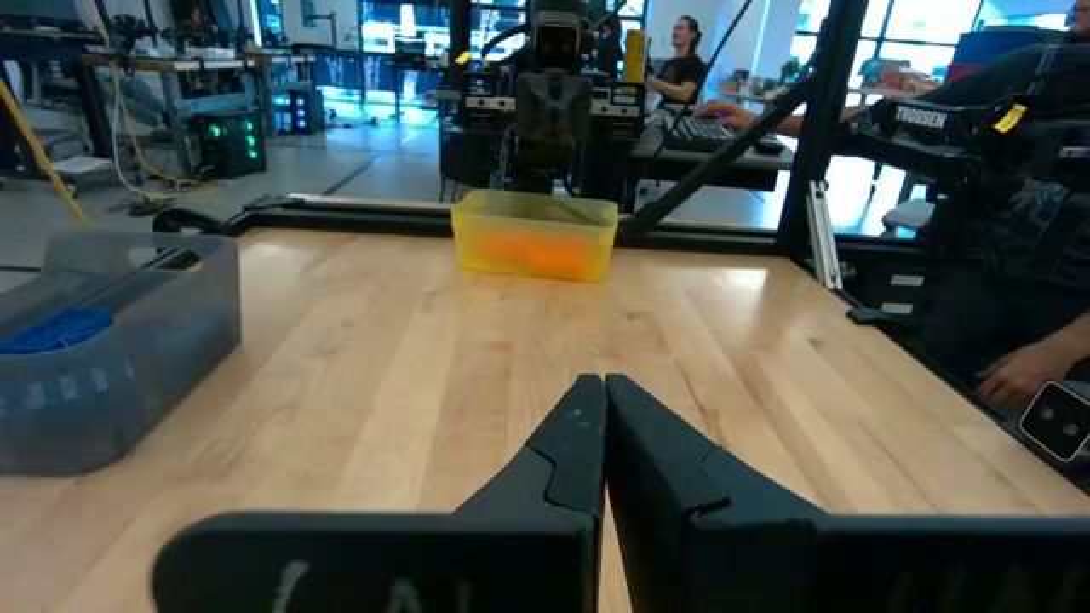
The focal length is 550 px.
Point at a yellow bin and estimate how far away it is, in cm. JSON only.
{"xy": [535, 235], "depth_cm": 58.3}
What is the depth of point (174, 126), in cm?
393.8
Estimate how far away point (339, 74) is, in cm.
457.1
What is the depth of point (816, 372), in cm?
46.7
